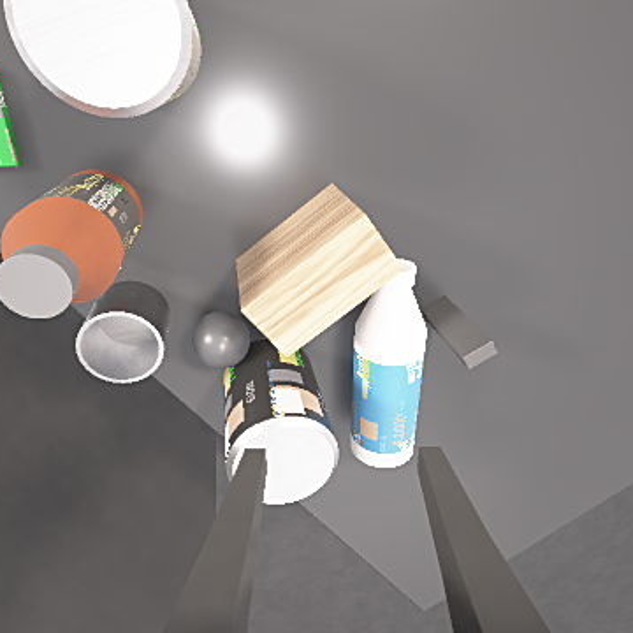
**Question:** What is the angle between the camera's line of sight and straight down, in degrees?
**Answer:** 29°

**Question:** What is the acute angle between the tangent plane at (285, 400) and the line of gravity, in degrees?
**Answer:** 0°

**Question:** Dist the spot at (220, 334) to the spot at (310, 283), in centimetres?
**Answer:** 9 cm

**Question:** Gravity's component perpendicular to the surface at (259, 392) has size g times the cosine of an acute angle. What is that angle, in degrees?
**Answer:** 90°

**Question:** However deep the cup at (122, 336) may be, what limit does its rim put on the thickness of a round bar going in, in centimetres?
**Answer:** 5 cm

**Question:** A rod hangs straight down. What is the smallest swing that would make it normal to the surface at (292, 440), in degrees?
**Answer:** 0°

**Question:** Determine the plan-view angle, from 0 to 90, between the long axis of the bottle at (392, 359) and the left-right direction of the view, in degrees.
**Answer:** 90°

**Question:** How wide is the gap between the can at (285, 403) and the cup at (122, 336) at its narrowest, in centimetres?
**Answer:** 5 cm

